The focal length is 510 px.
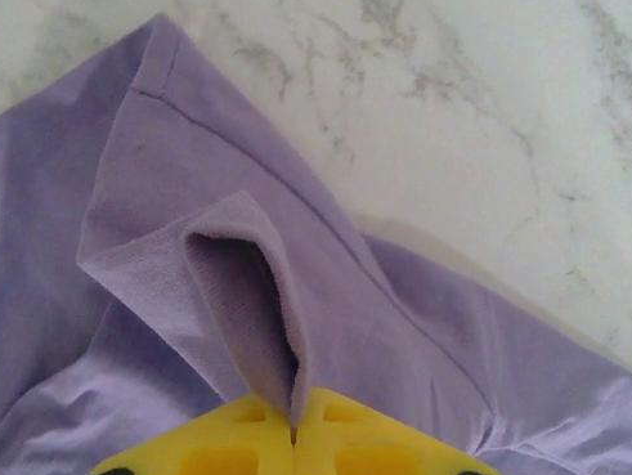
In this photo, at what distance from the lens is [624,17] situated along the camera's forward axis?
27.2 cm

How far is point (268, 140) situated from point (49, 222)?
0.273 ft

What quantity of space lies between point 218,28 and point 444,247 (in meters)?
0.135

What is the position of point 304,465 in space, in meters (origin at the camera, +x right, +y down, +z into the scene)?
(-0.002, 0.030, 0.066)

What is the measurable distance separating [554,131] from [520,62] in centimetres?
3.9

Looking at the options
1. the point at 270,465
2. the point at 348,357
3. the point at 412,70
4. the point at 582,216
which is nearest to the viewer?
the point at 270,465

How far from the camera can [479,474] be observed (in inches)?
2.51

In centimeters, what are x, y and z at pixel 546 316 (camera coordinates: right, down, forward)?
(12.0, 4.1, 26.6)

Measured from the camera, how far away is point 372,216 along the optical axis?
21.9cm

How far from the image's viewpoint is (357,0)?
20.9 cm

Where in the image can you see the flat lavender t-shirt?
(201, 211)

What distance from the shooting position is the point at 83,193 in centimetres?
17.1

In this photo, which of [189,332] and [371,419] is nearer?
[371,419]

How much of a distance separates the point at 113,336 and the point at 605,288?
0.256 meters

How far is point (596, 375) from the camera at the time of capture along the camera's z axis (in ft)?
0.911

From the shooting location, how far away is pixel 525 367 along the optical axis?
257 mm

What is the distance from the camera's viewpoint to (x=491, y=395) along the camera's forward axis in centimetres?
24.3

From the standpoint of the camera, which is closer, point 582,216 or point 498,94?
point 498,94
